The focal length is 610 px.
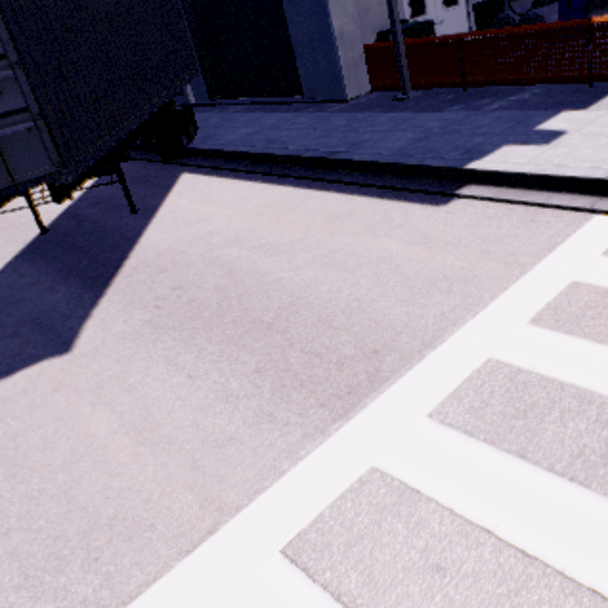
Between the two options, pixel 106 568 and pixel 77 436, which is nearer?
pixel 106 568

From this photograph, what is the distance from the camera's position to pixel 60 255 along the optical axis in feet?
32.7

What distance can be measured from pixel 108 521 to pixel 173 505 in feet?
1.49

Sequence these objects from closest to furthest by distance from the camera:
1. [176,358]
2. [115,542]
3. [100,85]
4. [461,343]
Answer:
[115,542]
[461,343]
[176,358]
[100,85]

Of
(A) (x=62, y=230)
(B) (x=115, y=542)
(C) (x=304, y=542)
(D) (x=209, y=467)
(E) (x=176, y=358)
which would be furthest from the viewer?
(A) (x=62, y=230)

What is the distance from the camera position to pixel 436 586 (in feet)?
11.0

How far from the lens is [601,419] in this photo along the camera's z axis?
13.3 feet

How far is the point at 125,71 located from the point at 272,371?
8104 mm

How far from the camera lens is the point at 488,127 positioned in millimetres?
9891

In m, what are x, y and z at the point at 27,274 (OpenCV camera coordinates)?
(-4.12, -0.49, 9.50)

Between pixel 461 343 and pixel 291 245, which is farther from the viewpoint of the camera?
pixel 291 245

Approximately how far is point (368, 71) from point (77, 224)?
8.44m

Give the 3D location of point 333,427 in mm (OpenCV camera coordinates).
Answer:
(239, 903, 4678)

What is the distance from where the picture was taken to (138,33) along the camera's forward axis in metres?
12.5

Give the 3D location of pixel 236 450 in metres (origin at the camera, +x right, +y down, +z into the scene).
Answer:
(-0.49, 1.07, 4.74)

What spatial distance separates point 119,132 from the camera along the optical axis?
10247mm

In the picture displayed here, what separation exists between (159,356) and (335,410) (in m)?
2.23

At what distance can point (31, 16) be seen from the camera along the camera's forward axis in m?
7.90

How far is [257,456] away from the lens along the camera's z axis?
462cm

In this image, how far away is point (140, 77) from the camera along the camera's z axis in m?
12.0

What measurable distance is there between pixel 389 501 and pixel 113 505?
1978 mm

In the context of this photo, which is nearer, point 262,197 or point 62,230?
point 262,197

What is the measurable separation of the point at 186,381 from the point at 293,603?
2.64 metres
